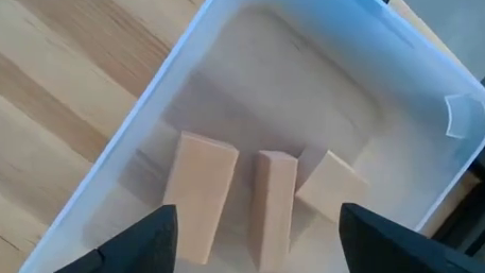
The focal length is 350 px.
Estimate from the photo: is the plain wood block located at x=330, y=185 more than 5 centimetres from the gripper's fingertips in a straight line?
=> yes
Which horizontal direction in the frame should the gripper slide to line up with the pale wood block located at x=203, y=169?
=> left
